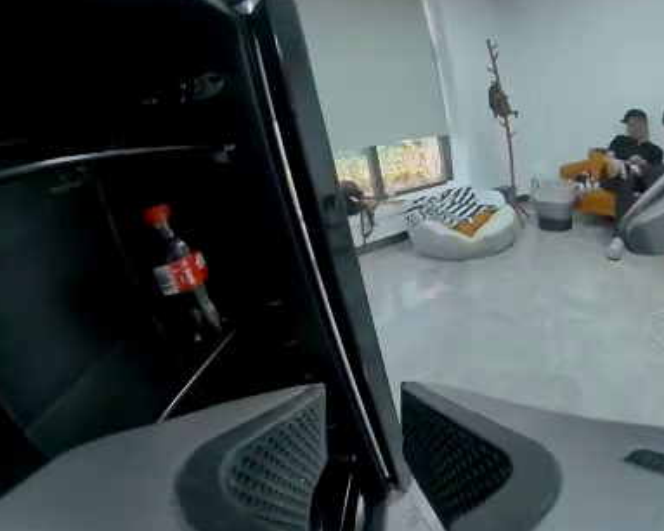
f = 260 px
Of the cola bottle at <181, 273> and the door at <340, 387>, the camera is closer to the cola bottle.
From the cola bottle at <181, 273> to the door at <340, 387> it is 287 millimeters.
Of pixel <455, 115> and pixel <189, 262>, the one nearer the lens is pixel <189, 262>.
Between pixel <548, 347> and pixel <219, 157>, the lens is nearest to pixel <219, 157>.
